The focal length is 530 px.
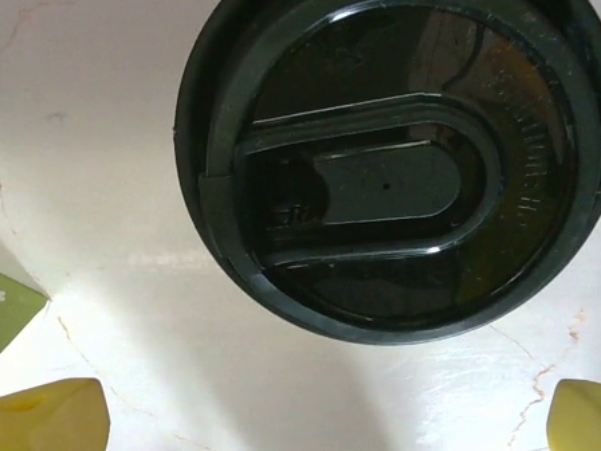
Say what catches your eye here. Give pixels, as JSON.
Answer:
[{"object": "takeout coffee", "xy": [397, 124]}]

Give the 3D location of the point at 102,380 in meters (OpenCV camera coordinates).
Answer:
(-0.103, 0.081, 0.280)

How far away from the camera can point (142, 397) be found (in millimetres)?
283

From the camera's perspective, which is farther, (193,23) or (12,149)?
(12,149)

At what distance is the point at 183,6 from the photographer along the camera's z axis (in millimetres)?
200

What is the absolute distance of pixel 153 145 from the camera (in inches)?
8.83

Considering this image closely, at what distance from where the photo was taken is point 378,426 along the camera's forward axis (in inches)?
10.93

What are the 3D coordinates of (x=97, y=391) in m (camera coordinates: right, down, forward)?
(-0.035, 0.029, 0.094)

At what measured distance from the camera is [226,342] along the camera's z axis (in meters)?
0.263

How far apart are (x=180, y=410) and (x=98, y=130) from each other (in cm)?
15.2

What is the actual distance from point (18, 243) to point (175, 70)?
0.376 feet

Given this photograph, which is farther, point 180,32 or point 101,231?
point 101,231

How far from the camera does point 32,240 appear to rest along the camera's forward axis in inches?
9.80

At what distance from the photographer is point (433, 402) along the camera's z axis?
268 millimetres

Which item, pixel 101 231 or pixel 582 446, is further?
pixel 101 231

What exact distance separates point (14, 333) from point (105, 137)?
97mm

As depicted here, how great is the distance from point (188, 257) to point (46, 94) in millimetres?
90

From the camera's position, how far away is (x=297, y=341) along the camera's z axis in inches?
10.23
